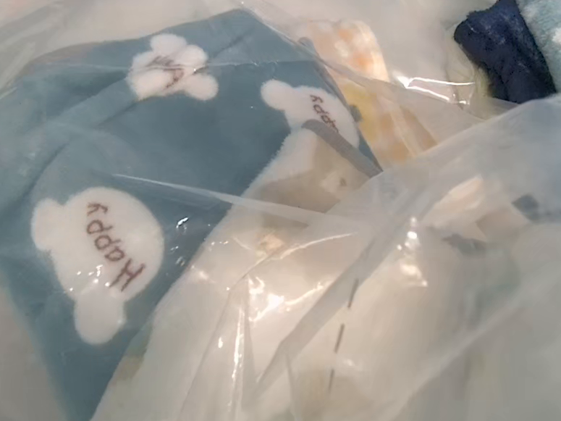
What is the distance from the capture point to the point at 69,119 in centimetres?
27.6

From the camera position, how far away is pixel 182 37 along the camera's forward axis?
32.3cm

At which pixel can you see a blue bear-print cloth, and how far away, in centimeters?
(111,187), 25.2 centimeters

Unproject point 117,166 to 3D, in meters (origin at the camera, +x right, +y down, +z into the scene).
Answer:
(-0.084, -0.023, 0.258)

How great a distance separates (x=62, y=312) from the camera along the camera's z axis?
230 millimetres

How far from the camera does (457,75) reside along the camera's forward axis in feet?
1.389

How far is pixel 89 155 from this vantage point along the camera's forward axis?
0.262m

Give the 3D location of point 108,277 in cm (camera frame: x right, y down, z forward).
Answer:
(-7.7, 2.7, 23.2)

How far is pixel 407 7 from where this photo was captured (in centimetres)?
47.0

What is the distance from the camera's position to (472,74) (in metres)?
0.418

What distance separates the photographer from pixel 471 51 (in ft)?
1.347
